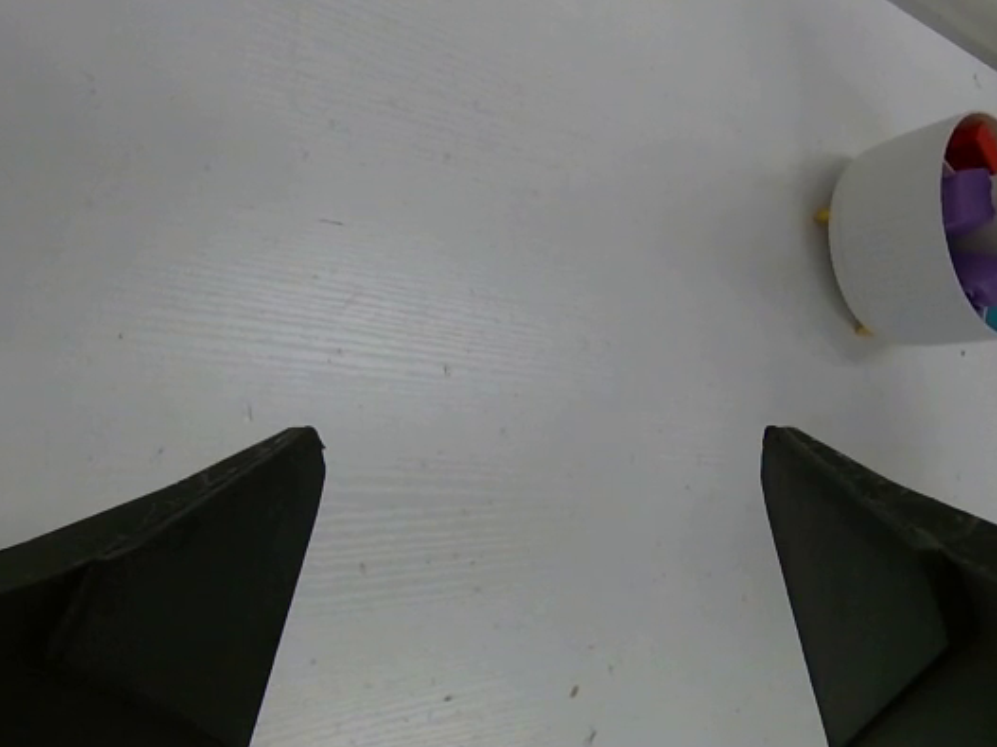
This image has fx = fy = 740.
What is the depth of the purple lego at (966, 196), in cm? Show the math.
Physical size ≈ 3.5 cm
Endpoints: (963, 171), (971, 230)
Apparent size = √((971 − 963)² + (230 − 171)²) = 60 px
Distance = focal length × physical size ÷ apparent size = 740 × 3.5 ÷ 60 = 43.2 cm
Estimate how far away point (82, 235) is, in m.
0.264
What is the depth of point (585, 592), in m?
0.378
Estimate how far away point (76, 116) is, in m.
0.266
